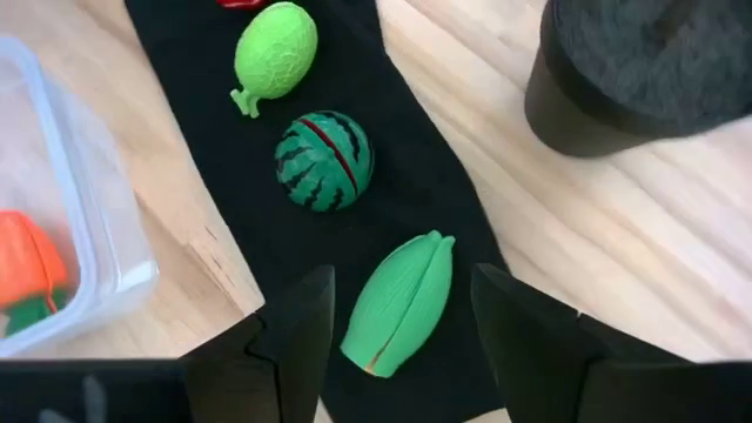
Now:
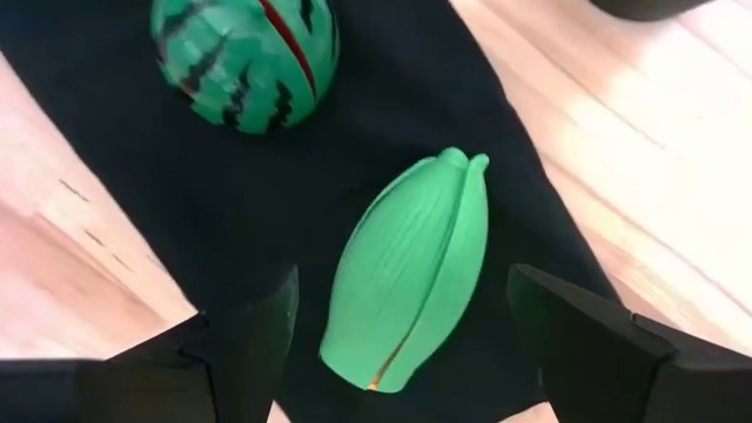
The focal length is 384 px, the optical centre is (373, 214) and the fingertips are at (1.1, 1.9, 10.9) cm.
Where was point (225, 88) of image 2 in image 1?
[309, 187]
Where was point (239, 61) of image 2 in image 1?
[319, 174]
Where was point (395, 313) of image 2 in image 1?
[386, 324]
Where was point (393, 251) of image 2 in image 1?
[388, 287]
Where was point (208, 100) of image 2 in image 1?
[299, 192]
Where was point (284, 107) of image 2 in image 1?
[338, 199]
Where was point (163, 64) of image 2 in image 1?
[280, 172]
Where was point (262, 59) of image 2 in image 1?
[331, 174]
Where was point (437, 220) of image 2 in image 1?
[415, 270]
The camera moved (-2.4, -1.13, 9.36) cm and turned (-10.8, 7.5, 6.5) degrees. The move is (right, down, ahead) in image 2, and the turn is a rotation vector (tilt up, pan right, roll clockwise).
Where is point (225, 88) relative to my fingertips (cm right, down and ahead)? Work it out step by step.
Same point in image 1: (309, 187)
Lens distortion: small
Without the rotation = (309, 187) rotated by (10.8, -7.5, -6.5) degrees = (246, 121)
Disparity in y = 121 - 88 = 33 px
Pixels from centre = 121 - 214 = -93 px
Depth = (focal length * move down - pixels from centre * move ahead) / disparity = (384 * (-1.13) - (-93) * 9.36) / 33 = (-433.92 - (-870.48)) / 33 = 436.56 / 33 = 13.2 cm
Right of the camera = (x - centre x) * depth / focal length = (225 - 373) * 13.2 / 384 = -5.1 cm
Down from the camera = (y - centre y) * depth / focal length = (88 - 214) * 13.2 / 384 = -4.3 cm
Offset = (right, down, depth) - fingertips = (-5.1, -4.3, 13.2) - (1.1, 1.9, 10.9) = (-6.2, -6.2, 2.3) cm
Would the fingertips close on that exact spot? no
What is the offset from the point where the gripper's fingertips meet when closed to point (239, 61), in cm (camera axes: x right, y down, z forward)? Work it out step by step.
Same point in image 1: (319, 174)
Lens distortion: small
Without the rotation = (319, 174) rotated by (10.8, -7.5, -6.5) degrees = (255, 106)
Disparity in y = 106 - 61 = 45 px
Pixels from centre = 106 - 214 = -108 px
Depth = (focal length * move down - pixels from centre * move ahead) / disparity = (384 * (-1.13) - (-108) * 9.36) / 45 = (-433.92 - (-1010.88)) / 45 = 576.96 / 45 = 12.8 cm
Right of the camera = (x - centre x) * depth / focal length = (239 - 373) * 12.8 / 384 = -4.5 cm
Down from the camera = (y - centre y) * depth / focal length = (61 - 214) * 12.8 / 384 = -5.1 cm
Offset = (right, down, depth) - fingertips = (-4.5, -5.1, 12.8) - (1.1, 1.9, 10.9) = (-5.6, -7.0, 1.9) cm
Would the fingertips close on that exact spot? no
